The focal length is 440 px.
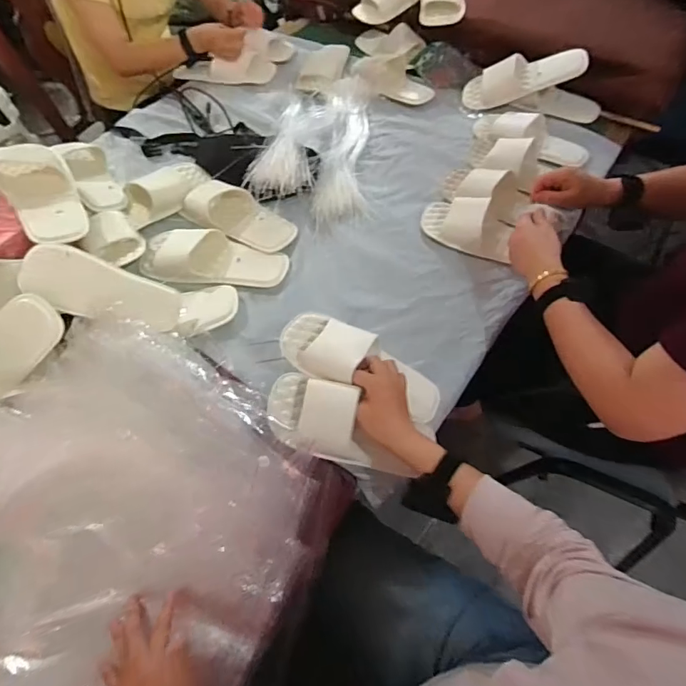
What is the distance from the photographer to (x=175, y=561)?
523mm

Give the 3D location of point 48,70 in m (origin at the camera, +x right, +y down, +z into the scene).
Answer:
(-0.789, -0.732, 1.190)

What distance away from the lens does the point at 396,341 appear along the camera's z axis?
0.695 metres

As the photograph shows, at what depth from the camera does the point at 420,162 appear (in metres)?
0.878

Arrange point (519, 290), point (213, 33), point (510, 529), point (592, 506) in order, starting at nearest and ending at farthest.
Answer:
1. point (510, 529)
2. point (519, 290)
3. point (213, 33)
4. point (592, 506)

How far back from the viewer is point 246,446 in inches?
21.74

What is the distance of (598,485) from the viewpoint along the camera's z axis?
0.727m

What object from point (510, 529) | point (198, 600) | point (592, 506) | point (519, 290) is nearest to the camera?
point (510, 529)

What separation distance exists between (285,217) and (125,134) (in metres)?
0.456

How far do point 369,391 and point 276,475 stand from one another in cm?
15.2

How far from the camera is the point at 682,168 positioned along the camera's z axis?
2.615ft

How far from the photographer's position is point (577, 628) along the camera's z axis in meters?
0.286

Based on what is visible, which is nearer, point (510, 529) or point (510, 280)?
point (510, 529)

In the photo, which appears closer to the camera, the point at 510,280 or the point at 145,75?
the point at 510,280

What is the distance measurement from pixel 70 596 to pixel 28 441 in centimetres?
18.8

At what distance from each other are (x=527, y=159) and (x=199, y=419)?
0.725m

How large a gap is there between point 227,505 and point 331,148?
692 mm

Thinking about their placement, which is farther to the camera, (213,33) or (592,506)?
(592,506)

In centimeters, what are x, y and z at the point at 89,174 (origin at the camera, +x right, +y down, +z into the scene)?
(-47.7, -31.7, 83.4)

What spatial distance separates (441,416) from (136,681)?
461mm

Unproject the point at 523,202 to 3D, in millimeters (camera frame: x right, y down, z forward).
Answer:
(329, -258, 811)

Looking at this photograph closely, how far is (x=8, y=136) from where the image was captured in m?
1.024

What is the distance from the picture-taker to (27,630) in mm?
492
